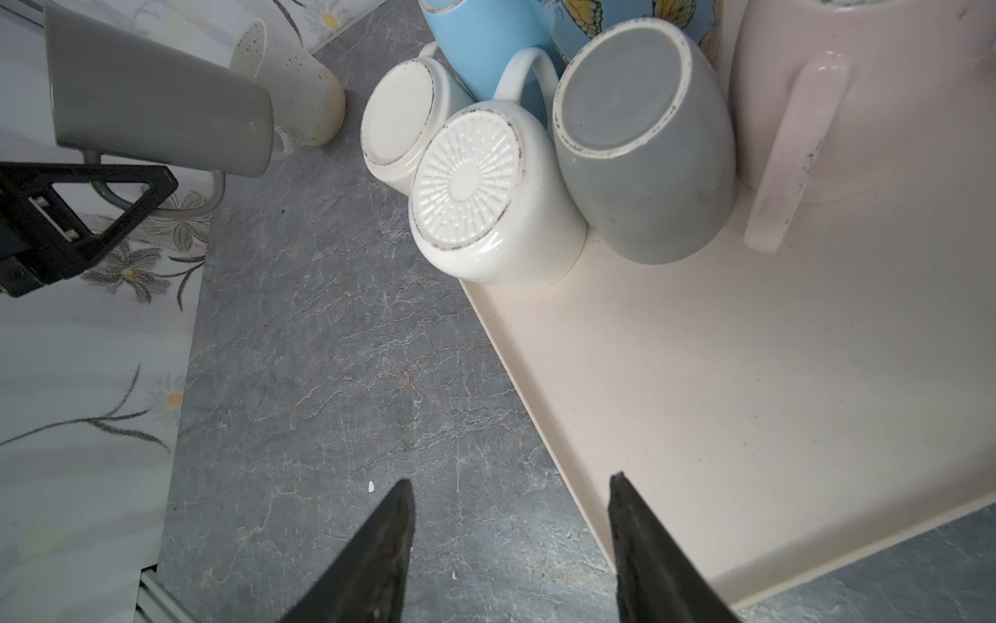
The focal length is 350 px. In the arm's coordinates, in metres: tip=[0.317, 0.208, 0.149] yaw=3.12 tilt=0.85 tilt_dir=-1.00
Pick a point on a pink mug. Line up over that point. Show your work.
Pink mug: at (834, 81)
Going straight down, the gripper lands at: (631, 440)
Gap right in the picture ≈ 0.092 m
Gap up in the picture ≈ 0.116 m
Picture right, in the arm's axes = (cos(yaw), sin(yaw)) = (cos(3.12), sin(3.12)) = (-1.000, 0.022)
Picture up, in the arm's axes = (-sin(yaw), cos(yaw)) = (-0.022, -1.000)
Move = gap right × picture right + gap up × picture up = 0.092 × (-1.000, 0.022) + 0.116 × (-0.022, -1.000) = (-0.095, -0.114) m
Target = tip + move = (0.317, 0.208) + (-0.095, -0.114) = (0.222, 0.094) m
Distance to move = √((-0.095)² + (-0.114)²) = 0.148 m
Lined up to begin with (within 0.02 m)? 0.148 ≥ 0.02, so no
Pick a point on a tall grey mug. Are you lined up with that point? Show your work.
Tall grey mug: at (155, 103)
Going straight down, the gripper lands at: (631, 440)
Gap right in the picture ≈ -0.229 m
Gap up in the picture ≈ 0.185 m
Picture right, in the arm's axes = (cos(yaw), sin(yaw)) = (cos(3.12), sin(3.12)) = (-1.000, 0.022)
Picture up, in the arm's axes = (-sin(yaw), cos(yaw)) = (-0.022, -1.000)
Move = gap right × picture right + gap up × picture up = -0.229 × (-1.000, 0.022) + 0.185 × (-0.022, -1.000) = (0.225, -0.190) m
Target = tip + move = (0.317, 0.208) + (0.225, -0.190) = (0.542, 0.018) m
Distance to move = √(0.225² + (-0.190)²) = 0.294 m
Lined up (within 0.02 m)? 0.294 ≥ 0.02, so no
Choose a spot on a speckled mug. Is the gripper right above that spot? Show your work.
Speckled mug: at (290, 81)
Going straight down, the gripper lands at: (631, 440)
Gap right in the picture ≈ -0.294 m
Gap up in the picture ≈ 0.307 m
Picture right, in the arm's axes = (cos(yaw), sin(yaw)) = (cos(3.12), sin(3.12)) = (-1.000, 0.022)
Picture up, in the arm's axes = (-sin(yaw), cos(yaw)) = (-0.022, -1.000)
Move = gap right × picture right + gap up × picture up = -0.294 × (-1.000, 0.022) + 0.307 × (-0.022, -1.000) = (0.287, -0.313) m
Target = tip + move = (0.317, 0.208) + (0.287, -0.313) = (0.604, -0.105) m
Distance to move = √(0.287² + (-0.313)²) = 0.425 m
Lined up (within 0.02 m)? 0.425 ≥ 0.02, so no
